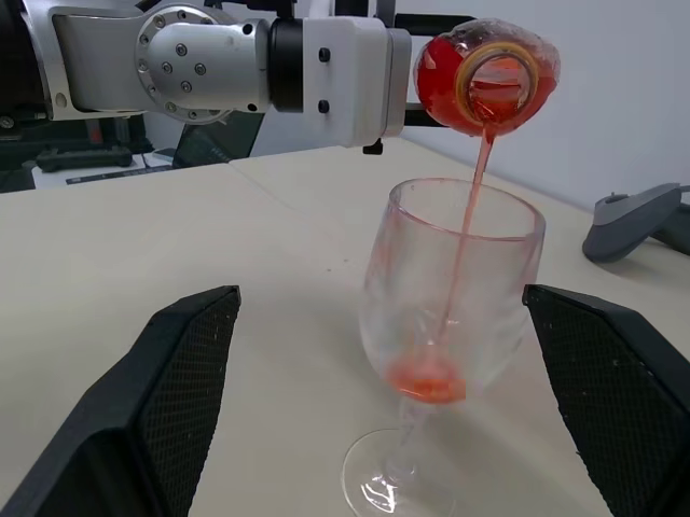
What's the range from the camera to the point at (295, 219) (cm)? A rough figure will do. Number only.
55
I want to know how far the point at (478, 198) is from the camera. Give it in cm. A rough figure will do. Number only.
20
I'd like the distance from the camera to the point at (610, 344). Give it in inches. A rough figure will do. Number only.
3
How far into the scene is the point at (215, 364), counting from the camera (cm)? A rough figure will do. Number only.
9
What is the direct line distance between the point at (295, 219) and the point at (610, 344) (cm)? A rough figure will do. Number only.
49
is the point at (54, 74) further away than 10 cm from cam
Yes
